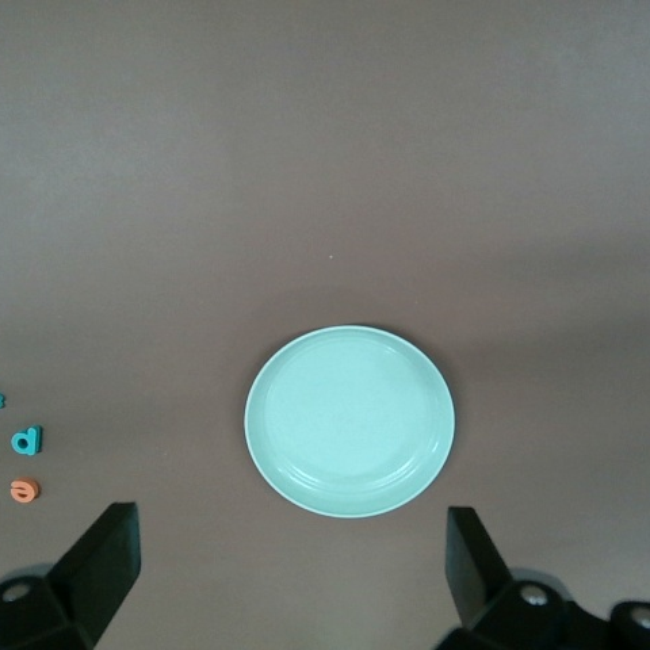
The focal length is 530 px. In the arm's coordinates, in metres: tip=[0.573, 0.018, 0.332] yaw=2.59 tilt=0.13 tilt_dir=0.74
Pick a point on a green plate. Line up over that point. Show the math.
Green plate: pixel (348, 421)
Where the gripper would land: (330, 306)
Gap right in the picture ≈ 0.017 m
Gap up in the picture ≈ -0.115 m
Picture right, in the arm's axes = (cos(yaw), sin(yaw)) = (cos(2.59), sin(2.59)) = (-0.852, 0.524)
Picture up, in the arm's axes = (-sin(yaw), cos(yaw)) = (-0.524, -0.852)
Move = gap right · picture right + gap up · picture up = 0.017 · (-0.852, 0.524) + (-0.115) · (-0.524, -0.852) = (0.046, 0.107) m
Target = tip + move = (0.573, 0.018) + (0.046, 0.107) = (0.619, 0.125) m
Length of the move = √(0.046² + 0.107²) = 0.116 m
Lined up already (within 0.02 m)? 0.116 ≥ 0.02, so no
